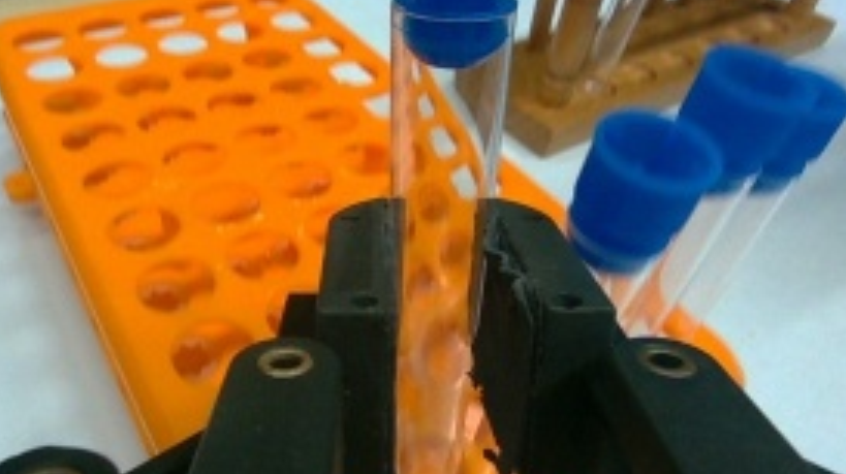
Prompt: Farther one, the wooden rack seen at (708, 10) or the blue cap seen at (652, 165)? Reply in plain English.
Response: The wooden rack is deeper.

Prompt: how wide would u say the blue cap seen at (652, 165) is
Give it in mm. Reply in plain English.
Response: Somewhere near 14 millimeters.

